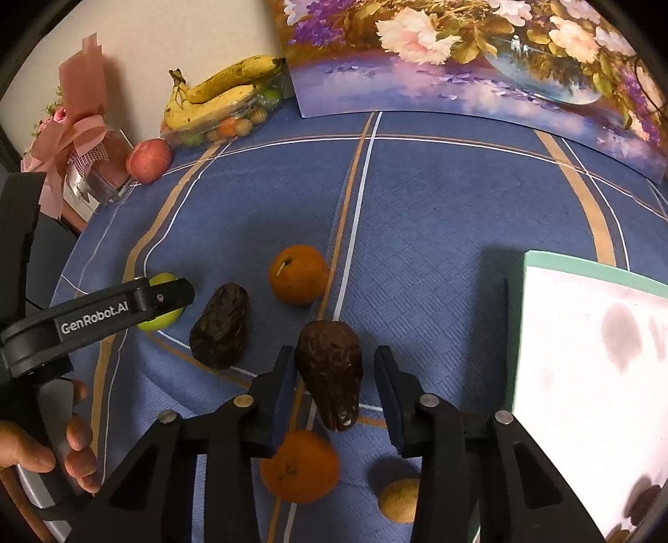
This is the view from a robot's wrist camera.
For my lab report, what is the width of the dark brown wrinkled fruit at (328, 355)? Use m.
About 0.028 meters across.

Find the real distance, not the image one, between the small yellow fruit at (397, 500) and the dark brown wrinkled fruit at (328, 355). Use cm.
Straight line: 7.7 centimeters.

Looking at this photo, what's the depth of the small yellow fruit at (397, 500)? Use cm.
8.2 centimeters.

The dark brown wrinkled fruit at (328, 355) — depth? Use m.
Maybe 0.110 meters.

